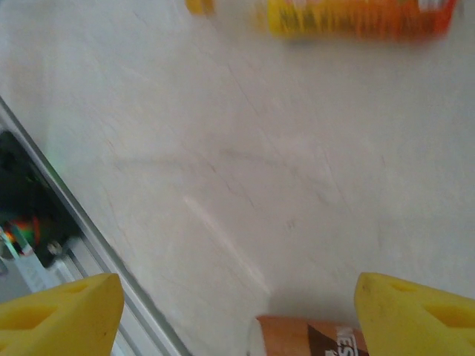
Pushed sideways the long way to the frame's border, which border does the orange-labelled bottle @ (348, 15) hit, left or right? left
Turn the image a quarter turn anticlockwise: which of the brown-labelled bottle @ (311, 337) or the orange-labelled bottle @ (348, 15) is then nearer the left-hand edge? the orange-labelled bottle
